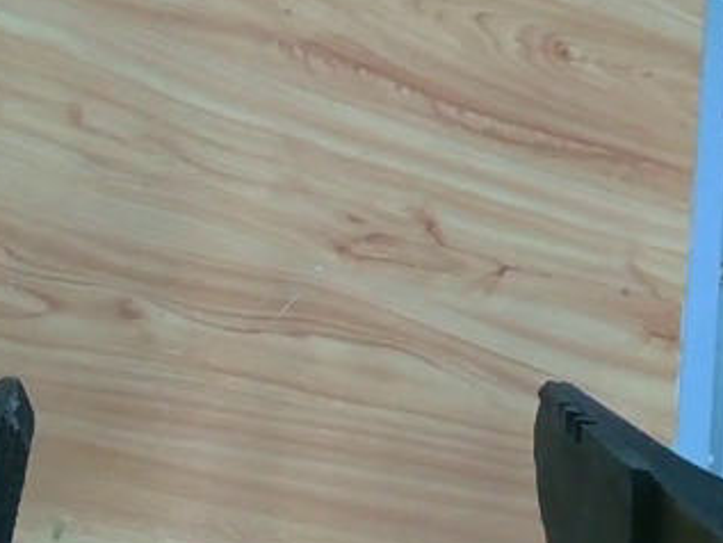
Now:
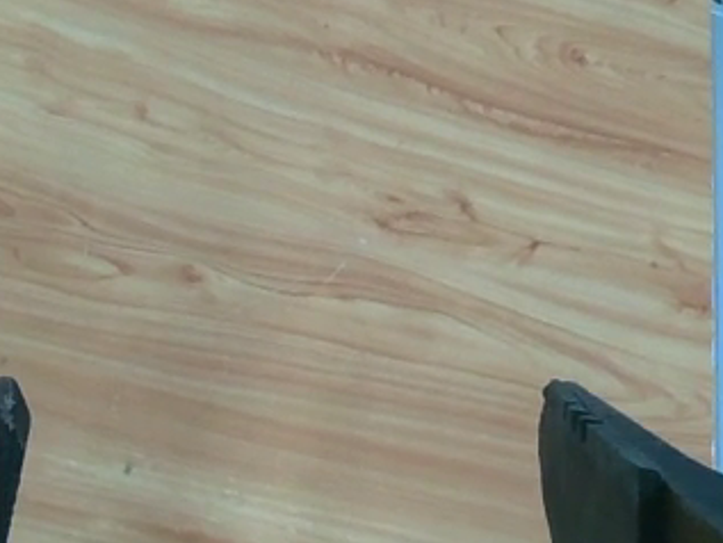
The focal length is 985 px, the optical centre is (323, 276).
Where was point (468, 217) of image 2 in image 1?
[434, 240]
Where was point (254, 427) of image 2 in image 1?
[194, 483]
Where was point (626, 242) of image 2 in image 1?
[598, 266]
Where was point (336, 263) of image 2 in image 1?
[289, 294]
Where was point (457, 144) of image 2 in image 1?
[426, 154]
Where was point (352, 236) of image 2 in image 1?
[307, 262]
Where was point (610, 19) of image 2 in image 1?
[599, 5]
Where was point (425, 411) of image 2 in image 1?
[377, 460]
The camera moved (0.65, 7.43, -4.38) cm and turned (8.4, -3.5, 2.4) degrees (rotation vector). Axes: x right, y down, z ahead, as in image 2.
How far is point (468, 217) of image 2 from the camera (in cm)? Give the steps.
In image 1: (434, 240)
Lens distortion: small
With the camera's turn undone = (434, 240) rotated by (-8.4, 3.5, -2.4) degrees = (498, 379)
Shift in y = 379 − 217 = 162 px
Pixels from centre = 379 − 276 = 103 px
Depth = (focal length × move down − pixels from centre × move ahead) ÷ shift = (985 × 7.43 − 103 × (-4.38)) ÷ 162 = (7318.55 − (-451.14)) ÷ 162 = 7769.69 ÷ 162 = 48.0 cm
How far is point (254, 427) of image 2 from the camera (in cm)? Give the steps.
In image 1: (194, 483)
Lens distortion: small
With the camera's turn undone = (194, 483) rotated by (-8.4, 3.5, -2.4) degrees = (263, 642)
Shift in y = 642 − 427 = 215 px
Pixels from centre = 642 − 276 = 366 px
Depth = (focal length × move down − pixels from centre × move ahead) ÷ shift = (985 × 7.43 − 366 × (-4.38)) ÷ 215 = (7318.55 − (-1603.08)) ÷ 215 = 8921.63 ÷ 215 = 41.5 cm
